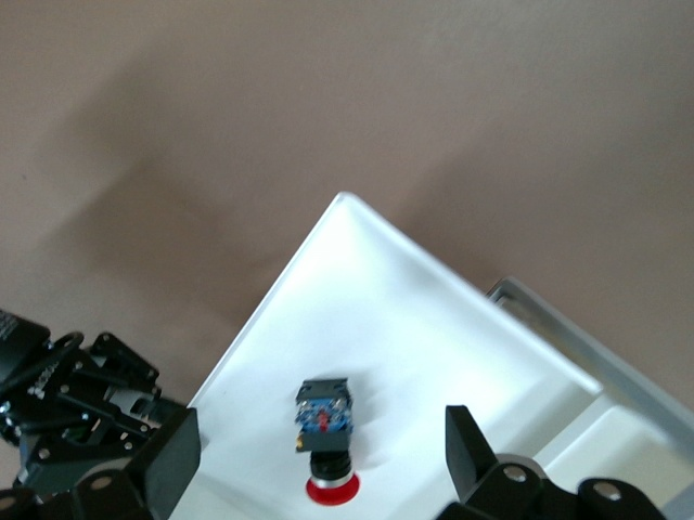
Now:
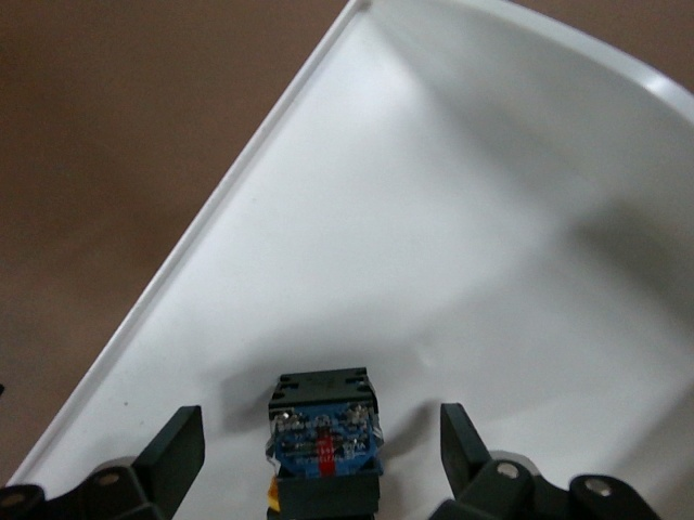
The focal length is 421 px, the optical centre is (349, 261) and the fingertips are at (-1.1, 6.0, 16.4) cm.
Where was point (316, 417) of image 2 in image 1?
[318, 404]
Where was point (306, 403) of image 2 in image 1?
[314, 397]
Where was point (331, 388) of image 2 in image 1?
[326, 390]
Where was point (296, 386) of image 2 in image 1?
[310, 388]
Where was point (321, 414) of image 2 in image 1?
[321, 403]
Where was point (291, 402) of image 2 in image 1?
[306, 396]
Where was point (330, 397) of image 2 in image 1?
[325, 395]
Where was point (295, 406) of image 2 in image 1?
[309, 399]
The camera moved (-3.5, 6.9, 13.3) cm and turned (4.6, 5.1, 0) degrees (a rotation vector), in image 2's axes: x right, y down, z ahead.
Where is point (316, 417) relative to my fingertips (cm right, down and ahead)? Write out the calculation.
Match in image 1: (318, 404)
Lens distortion: small
With the camera's turn undone = (318, 404) rotated by (-4.6, -5.1, 0) degrees = (278, 445)
Shift in x = 278 - 316 = -38 px
Pixels from centre = 278 - 349 = -71 px
Depth = (focal length * move right - pixels from centre * move ahead) / shift = (421 * (-3.5) - (-71) * 13.3) / (-38) = (-1473.5 - (-944.3)) / (-38) = -529.2 / (-38) = 13.9 cm
Right of the camera = (x - centre x) * depth / focal length = (316 - 349) * 13.9 / 421 = -1.1 cm
Down from the camera = (y - centre y) * depth / focal length = (417 - 261) * 13.9 / 421 = 5.2 cm
From the fingertips = (right, down, depth) - fingertips = (-1.1, 5.2, 13.9) - (-1.1, 6.0, 16.4) = (0.0, -0.8, -2.5) cm
Would the fingertips close on that exact spot? maybe
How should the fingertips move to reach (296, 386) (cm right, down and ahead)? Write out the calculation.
Match in image 1: (310, 388)
Lens distortion: small
With the camera's turn undone = (310, 388) rotated by (-4.6, -5.1, 0) degrees = (270, 428)
Shift in y = 428 - 386 = 42 px
Pixels from centre = 428 - 261 = 167 px
Depth = (focal length * move down - pixels from centre * move ahead) / shift = (421 * 6.9 - 167 * 13.3) / 42 = (2904.9 - 2221.1) / 42 = 683.8 / 42 = 16.3 cm
Right of the camera = (x - centre x) * depth / focal length = (296 - 349) * 16.3 / 421 = -2.1 cm
Down from the camera = (y - centre y) * depth / focal length = (386 - 261) * 16.3 / 421 = 4.8 cm
From the fingertips = (right, down, depth) - fingertips = (-2.1, 4.8, 16.3) - (-1.1, 6.0, 16.4) = (-1.0, -1.2, -0.1) cm
Would the fingertips close on that exact spot? maybe
